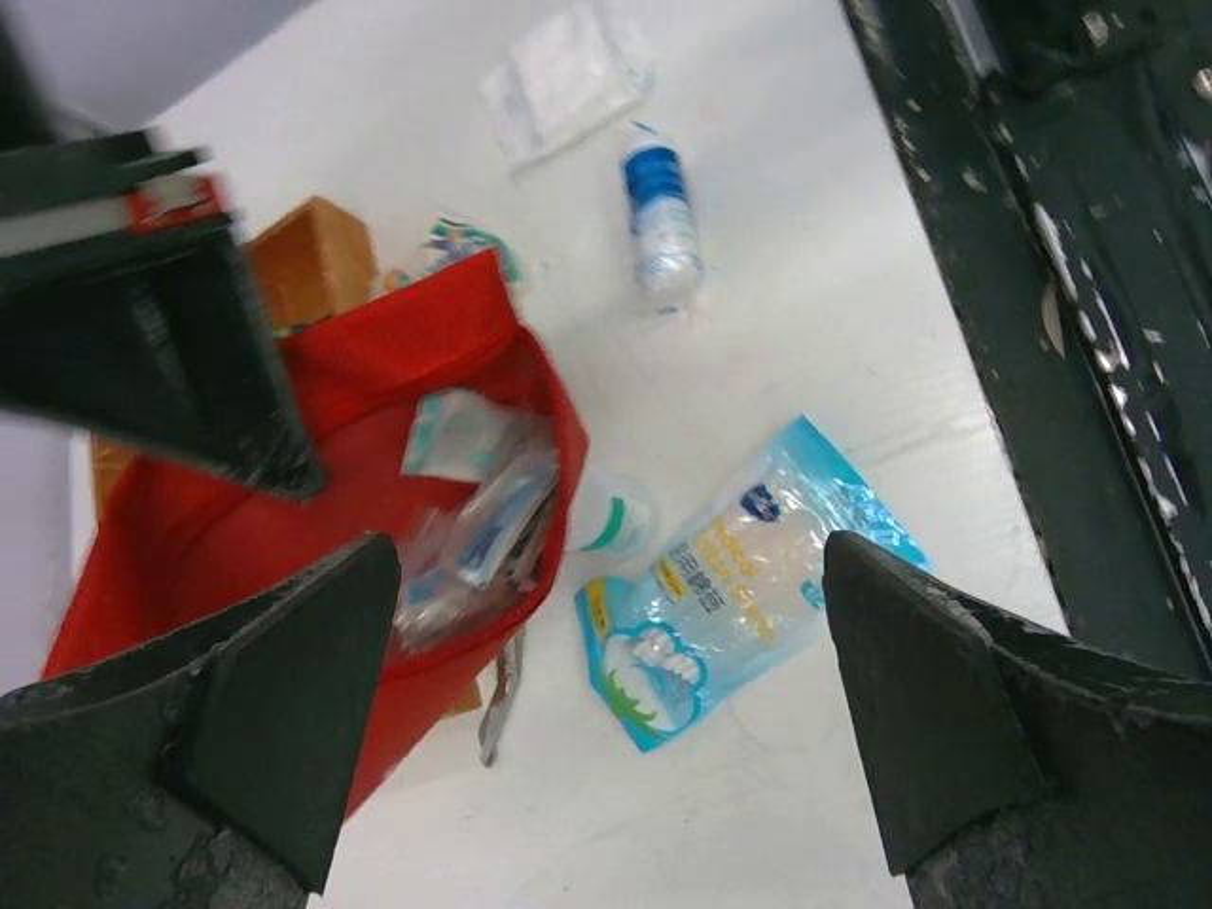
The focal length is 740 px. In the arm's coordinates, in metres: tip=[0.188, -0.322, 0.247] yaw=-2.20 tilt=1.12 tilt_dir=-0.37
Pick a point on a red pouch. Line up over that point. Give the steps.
Red pouch: at (192, 544)
Going straight down, the gripper lands at: (836, 569)
Gap right in the image ≈ -0.130 m
Gap up in the image ≈ 0.004 m
Image right, in the arm's axes = (cos(yaw), sin(yaw)) = (cos(-2.20), sin(-2.20)) = (-0.589, -0.808)
Image up, in the arm's axes = (-sin(yaw), cos(yaw)) = (0.808, -0.589)
Move = gap right × image right + gap up × image up = -0.130 × (-0.589, -0.808) + 0.004 × (0.808, -0.589) = (0.080, 0.103) m
Target = tip + move = (0.188, -0.322) + (0.080, 0.103) = (0.268, -0.219) m
Distance to move = √(0.080² + 0.103²) = 0.130 m
Already lined up (within 0.02 m)? 0.130 ≥ 0.02, so no
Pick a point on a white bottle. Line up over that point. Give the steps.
White bottle: at (663, 231)
Going straight down, the gripper lands at: (836, 569)
Gap right in the image ≈ -0.074 m
Gap up in the image ≈ 0.176 m
Image right, in the arm's axes = (cos(yaw), sin(yaw)) = (cos(-2.20), sin(-2.20)) = (-0.589, -0.808)
Image up, in the arm's axes = (-sin(yaw), cos(yaw)) = (0.808, -0.589)
Move = gap right × image right + gap up × image up = -0.074 × (-0.589, -0.808) + 0.176 × (0.808, -0.589) = (0.186, -0.044) m
Target = tip + move = (0.188, -0.322) + (0.186, -0.044) = (0.374, -0.366) m
Distance to move = √(0.186² + (-0.044)²) = 0.191 m
Already lined up (within 0.02 m)? 0.191 ≥ 0.02, so no
